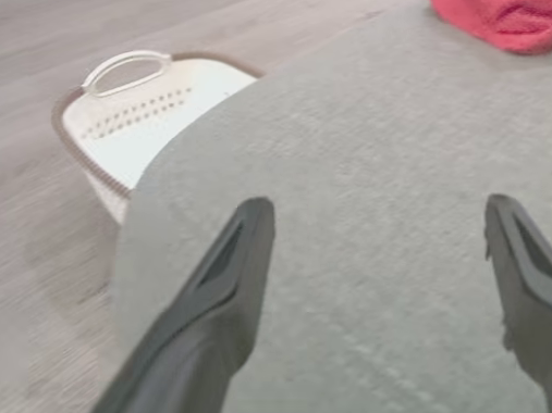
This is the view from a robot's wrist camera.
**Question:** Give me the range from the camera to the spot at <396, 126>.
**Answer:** 242 mm

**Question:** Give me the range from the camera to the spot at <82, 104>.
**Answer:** 745 mm

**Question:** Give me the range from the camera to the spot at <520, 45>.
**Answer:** 267 mm

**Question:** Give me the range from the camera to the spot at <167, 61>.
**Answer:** 763 mm

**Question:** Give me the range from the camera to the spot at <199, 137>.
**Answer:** 279 mm

